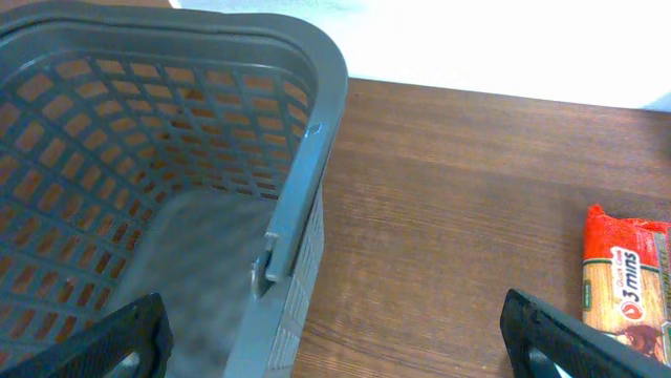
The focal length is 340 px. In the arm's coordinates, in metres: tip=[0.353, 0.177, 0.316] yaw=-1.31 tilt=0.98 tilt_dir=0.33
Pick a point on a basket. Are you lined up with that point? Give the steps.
Basket: at (315, 159)
Going straight down, the gripper lands at: (367, 365)
Gap right in the image ≈ -0.016 m
Gap up in the image ≈ 0.084 m
Image right, in the arm's axes = (cos(yaw), sin(yaw)) = (cos(-1.31), sin(-1.31)) = (0.258, -0.966)
Image up, in the arm's axes = (-sin(yaw), cos(yaw)) = (0.966, 0.258)
Move = gap right × image right + gap up × image up = -0.016 × (0.258, -0.966) + 0.084 × (0.966, 0.258) = (0.077, 0.037) m
New position = tip + move = (0.353, 0.177) + (0.077, 0.037) = (0.430, 0.214) m
Length of the move = √(0.077² + 0.037²) = 0.085 m
Lined up (within 0.02 m)? 0.085 ≥ 0.02, so no
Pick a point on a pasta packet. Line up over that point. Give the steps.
Pasta packet: at (629, 289)
Going straight down, the gripper lands at: (367, 365)
Gap right in the image ≈ 0.276 m
Gap up in the image ≈ 0.067 m
Image right, in the arm's axes = (cos(yaw), sin(yaw)) = (cos(-1.31), sin(-1.31)) = (0.258, -0.966)
Image up, in the arm's axes = (-sin(yaw), cos(yaw)) = (0.966, 0.258)
Move = gap right × image right + gap up × image up = 0.276 × (0.258, -0.966) + 0.067 × (0.966, 0.258) = (0.136, -0.249) m
New position = tip + move = (0.353, 0.177) + (0.136, -0.249) = (0.489, -0.072) m
Length of the move = √(0.136² + (-0.249)²) = 0.284 m
Already lined up (within 0.02 m)? 0.284 ≥ 0.02, so no
